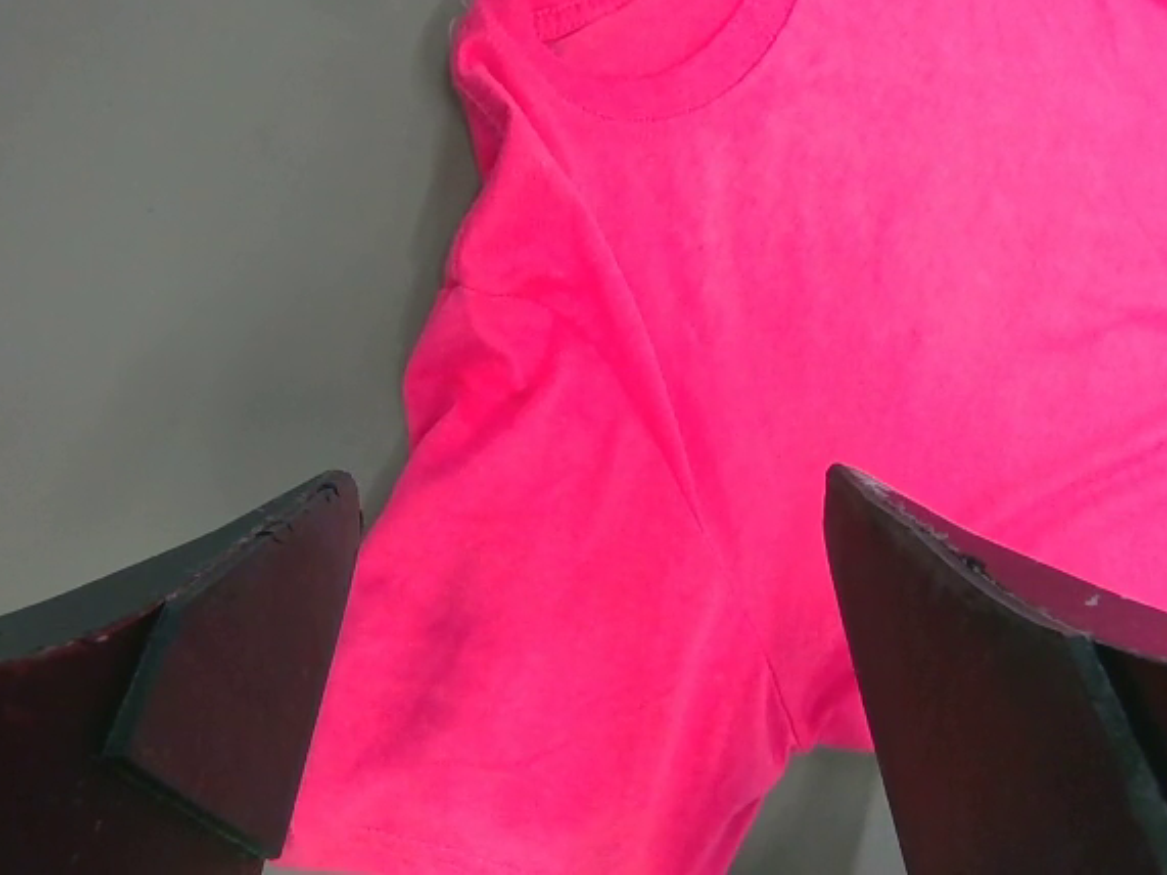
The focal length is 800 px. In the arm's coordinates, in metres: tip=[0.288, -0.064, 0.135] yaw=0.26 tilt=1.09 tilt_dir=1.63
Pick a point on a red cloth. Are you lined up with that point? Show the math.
Red cloth: at (861, 189)
Going straight down, the gripper lands at: (463, 507)
Gap right in the picture ≈ 0.161 m
Gap up in the picture ≈ 0.131 m
Picture right, in the arm's axes = (cos(yaw), sin(yaw)) = (cos(0.26), sin(0.26)) = (0.966, 0.257)
Picture up, in the arm's axes = (-sin(yaw), cos(yaw)) = (-0.257, 0.966)
Move = gap right × picture right + gap up × picture up = 0.161 × (0.966, 0.257) + 0.131 × (-0.257, 0.966) = (0.122, 0.168) m
Target = tip + move = (0.288, -0.064) + (0.122, 0.168) = (0.410, 0.104) m
Length of the move = √(0.122² + 0.168²) = 0.208 m
Lined up (within 0.02 m)? 0.208 ≥ 0.02, so no
